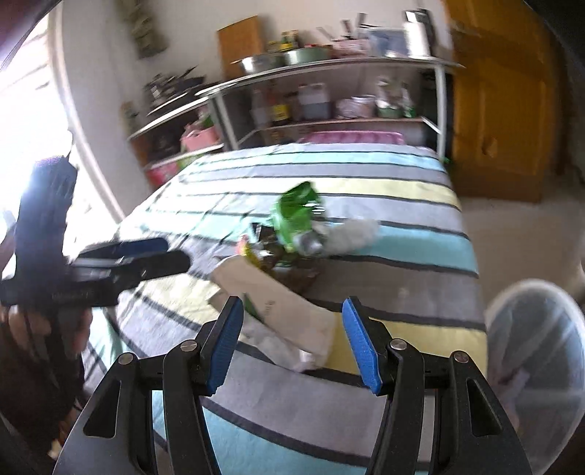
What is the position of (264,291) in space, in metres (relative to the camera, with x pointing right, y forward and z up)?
(-0.016, 0.135, -0.028)

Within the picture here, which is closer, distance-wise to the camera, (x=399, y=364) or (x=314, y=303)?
(x=399, y=364)

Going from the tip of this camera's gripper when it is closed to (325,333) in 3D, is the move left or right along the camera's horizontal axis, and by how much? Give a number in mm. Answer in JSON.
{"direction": "right", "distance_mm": 20}

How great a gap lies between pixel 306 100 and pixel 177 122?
75.4cm

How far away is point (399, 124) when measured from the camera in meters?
1.00

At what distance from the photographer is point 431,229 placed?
0.19 meters

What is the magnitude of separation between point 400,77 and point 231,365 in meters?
1.40

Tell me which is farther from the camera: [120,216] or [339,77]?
[120,216]

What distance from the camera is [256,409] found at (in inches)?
4.47

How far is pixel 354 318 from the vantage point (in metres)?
0.09

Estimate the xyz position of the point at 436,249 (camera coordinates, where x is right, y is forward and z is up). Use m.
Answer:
(0.133, 0.175, -0.003)

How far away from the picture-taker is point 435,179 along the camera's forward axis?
0.26 meters

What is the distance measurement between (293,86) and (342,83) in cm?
28.4

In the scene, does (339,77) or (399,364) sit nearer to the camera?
(399,364)

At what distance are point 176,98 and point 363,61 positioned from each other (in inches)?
35.65

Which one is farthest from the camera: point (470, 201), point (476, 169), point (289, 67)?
point (470, 201)

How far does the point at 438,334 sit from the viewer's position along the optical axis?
12.2 cm

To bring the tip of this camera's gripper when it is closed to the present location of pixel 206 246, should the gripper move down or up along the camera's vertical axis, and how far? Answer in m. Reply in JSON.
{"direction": "up", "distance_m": 0.036}

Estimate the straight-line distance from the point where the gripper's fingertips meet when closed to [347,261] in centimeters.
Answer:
8.0

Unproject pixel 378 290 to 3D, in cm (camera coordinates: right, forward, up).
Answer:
(6.7, 16.2, -3.4)

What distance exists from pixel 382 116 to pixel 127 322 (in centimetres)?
128.4

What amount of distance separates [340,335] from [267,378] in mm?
57

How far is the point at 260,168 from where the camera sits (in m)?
0.39

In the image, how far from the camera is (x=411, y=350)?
69mm

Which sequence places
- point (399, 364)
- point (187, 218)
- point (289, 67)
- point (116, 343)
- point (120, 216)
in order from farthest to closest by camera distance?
point (120, 216)
point (289, 67)
point (187, 218)
point (116, 343)
point (399, 364)

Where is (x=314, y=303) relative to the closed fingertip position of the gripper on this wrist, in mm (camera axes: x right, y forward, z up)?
(17, 38, -7)

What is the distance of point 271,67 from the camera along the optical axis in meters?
0.85
